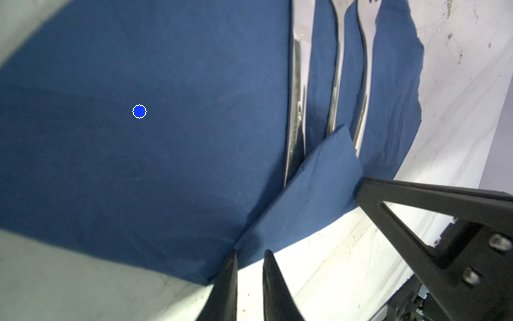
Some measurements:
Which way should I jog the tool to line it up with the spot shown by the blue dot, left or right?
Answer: left
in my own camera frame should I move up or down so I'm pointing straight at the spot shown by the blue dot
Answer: up
